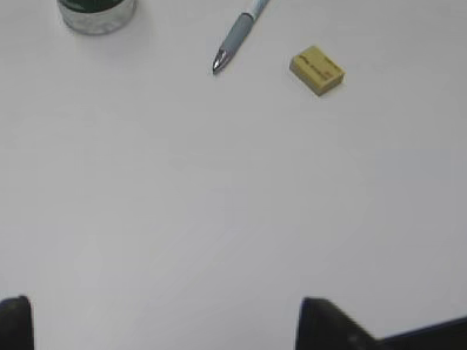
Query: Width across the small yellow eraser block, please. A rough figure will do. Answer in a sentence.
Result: Side to side, the width of the small yellow eraser block is about 0.03 meters.
